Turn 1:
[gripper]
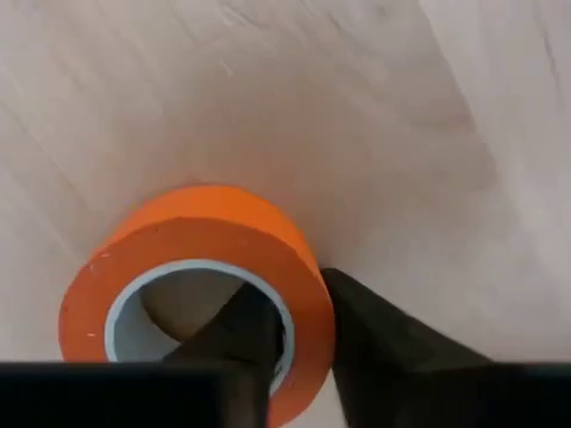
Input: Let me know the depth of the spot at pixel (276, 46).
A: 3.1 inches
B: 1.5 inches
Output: A
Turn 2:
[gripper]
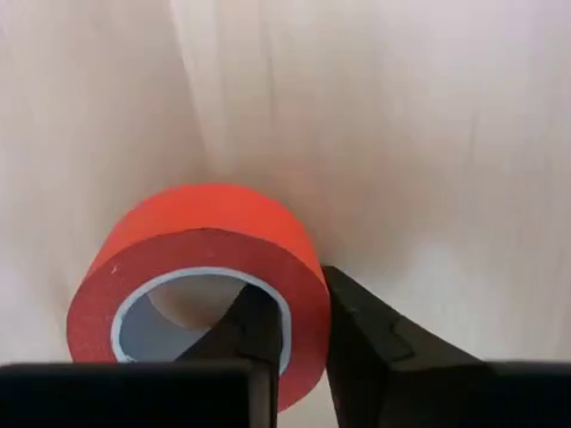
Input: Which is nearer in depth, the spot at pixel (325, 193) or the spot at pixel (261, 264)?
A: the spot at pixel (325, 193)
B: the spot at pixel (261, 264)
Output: B
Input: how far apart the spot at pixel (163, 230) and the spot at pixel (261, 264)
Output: 0.8 inches.
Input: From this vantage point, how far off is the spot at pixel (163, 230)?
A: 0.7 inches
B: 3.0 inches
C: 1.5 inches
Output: B
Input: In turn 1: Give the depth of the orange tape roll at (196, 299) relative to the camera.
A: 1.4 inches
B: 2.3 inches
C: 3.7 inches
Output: C
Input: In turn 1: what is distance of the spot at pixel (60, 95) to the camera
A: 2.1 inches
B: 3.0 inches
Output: B
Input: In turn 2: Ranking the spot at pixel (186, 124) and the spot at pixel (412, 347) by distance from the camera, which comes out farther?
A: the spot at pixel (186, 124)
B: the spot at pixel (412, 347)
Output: A
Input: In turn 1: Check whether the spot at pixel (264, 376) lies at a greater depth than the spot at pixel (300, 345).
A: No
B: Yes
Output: A
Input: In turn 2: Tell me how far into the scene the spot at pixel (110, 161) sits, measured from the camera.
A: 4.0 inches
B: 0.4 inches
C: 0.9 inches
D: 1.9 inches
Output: A
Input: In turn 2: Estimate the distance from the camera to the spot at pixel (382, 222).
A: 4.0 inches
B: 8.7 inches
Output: A
